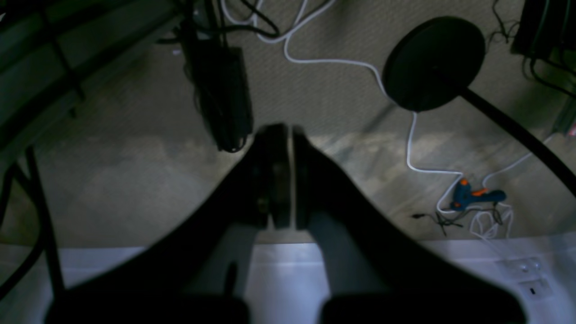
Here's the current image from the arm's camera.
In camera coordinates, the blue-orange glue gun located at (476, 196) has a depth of 32.1 in.
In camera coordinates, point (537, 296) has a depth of 35.7 in.
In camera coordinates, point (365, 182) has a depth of 29.9 in.
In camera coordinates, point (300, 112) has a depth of 23.0 in.
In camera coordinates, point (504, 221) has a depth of 37.3 in.
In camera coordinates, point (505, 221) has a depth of 37.3 in.
